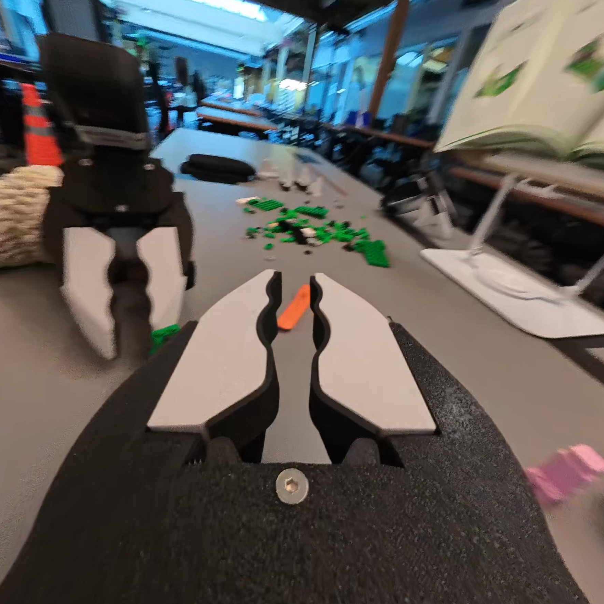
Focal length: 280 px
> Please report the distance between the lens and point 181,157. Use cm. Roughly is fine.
Point 181,157 sits about 86 centimeters away.
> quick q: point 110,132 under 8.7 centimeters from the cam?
no
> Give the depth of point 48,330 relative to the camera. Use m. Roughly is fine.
Estimated at 0.20 meters.
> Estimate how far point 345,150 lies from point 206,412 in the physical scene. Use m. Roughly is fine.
Roughly 4.86 meters.
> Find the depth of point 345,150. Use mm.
Point 345,150 sits about 4246 millimeters away.
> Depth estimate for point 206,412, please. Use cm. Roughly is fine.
Maybe 7 centimeters.
